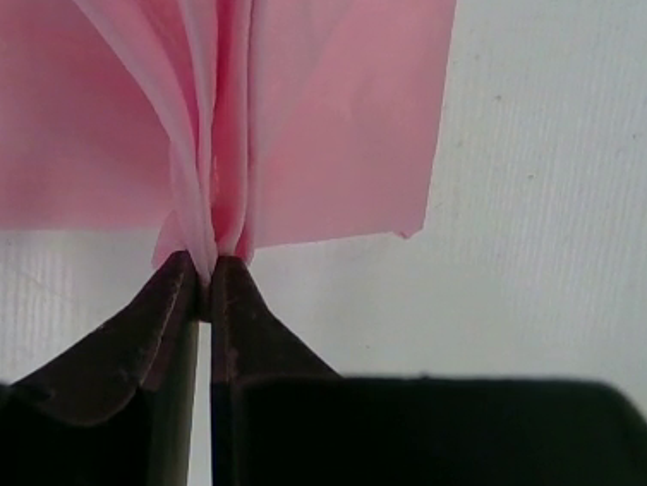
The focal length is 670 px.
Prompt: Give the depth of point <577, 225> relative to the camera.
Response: 32.0 centimetres

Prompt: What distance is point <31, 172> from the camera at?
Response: 22.2 centimetres

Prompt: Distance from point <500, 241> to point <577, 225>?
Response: 4.0 centimetres

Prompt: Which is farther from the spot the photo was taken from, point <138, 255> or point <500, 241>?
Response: Point <500, 241>

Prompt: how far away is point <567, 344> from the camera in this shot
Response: 33.7 centimetres

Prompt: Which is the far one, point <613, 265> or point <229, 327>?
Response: Point <613, 265>

